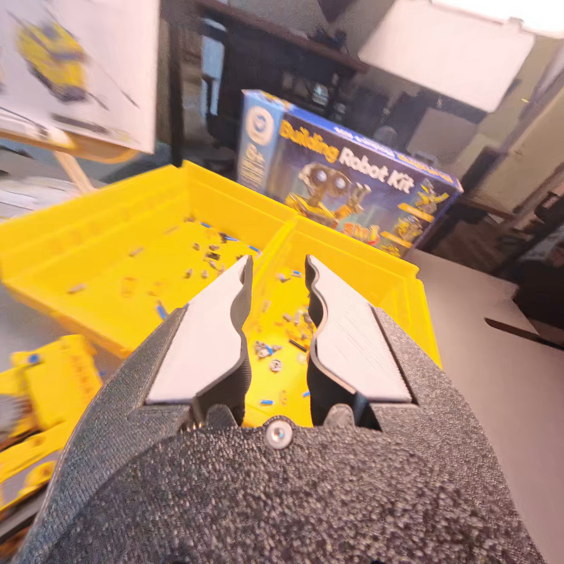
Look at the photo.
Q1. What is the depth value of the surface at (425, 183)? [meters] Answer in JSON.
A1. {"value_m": 0.307}

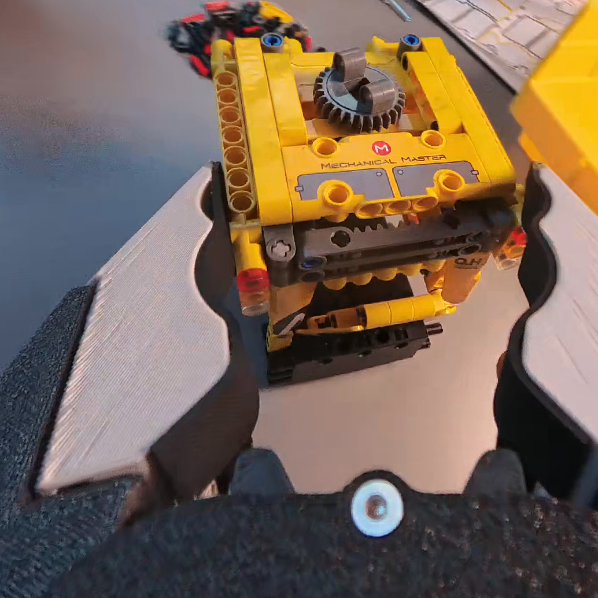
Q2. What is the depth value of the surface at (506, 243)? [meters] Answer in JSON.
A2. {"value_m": 0.133}

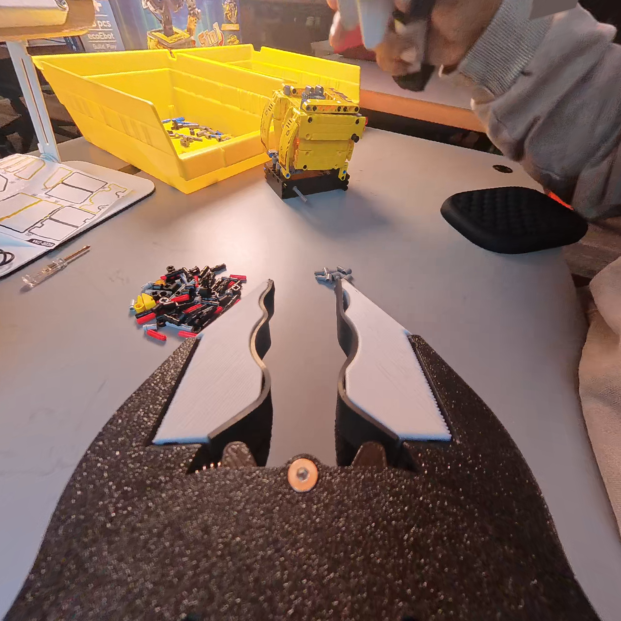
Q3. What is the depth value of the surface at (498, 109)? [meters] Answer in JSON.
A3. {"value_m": 0.299}

